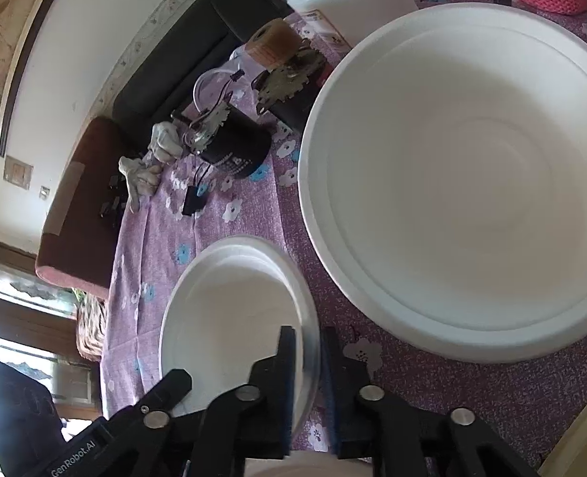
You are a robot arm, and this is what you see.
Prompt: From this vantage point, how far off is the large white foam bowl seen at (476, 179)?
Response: Approx. 5.1 inches

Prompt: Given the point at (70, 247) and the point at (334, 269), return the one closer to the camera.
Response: The point at (334, 269)

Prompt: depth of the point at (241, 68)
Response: Approx. 9.3 inches

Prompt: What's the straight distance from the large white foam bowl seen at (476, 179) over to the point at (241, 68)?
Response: Approx. 8.5 inches

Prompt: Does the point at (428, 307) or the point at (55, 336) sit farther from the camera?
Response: The point at (55, 336)

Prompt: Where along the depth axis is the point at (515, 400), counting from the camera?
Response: Approx. 3.4 inches

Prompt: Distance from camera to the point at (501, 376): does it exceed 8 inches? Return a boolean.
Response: False

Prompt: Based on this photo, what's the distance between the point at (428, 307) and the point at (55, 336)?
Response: Approx. 131.8 inches

